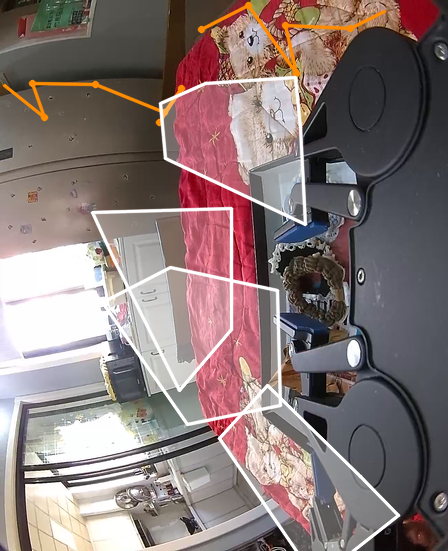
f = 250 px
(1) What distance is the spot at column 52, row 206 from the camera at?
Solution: Around 1.05 metres
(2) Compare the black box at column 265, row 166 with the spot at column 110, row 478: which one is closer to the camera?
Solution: The black box at column 265, row 166
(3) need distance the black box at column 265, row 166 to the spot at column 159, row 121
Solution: Around 1.22 metres
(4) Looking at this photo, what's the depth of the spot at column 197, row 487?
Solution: Around 2.36 metres
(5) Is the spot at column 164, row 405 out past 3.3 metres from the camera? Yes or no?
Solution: No
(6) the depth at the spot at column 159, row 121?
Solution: Around 1.16 metres
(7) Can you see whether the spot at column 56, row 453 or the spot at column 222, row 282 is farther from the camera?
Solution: The spot at column 56, row 453
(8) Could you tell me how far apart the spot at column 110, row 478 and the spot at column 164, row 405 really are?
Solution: Around 2.08 metres
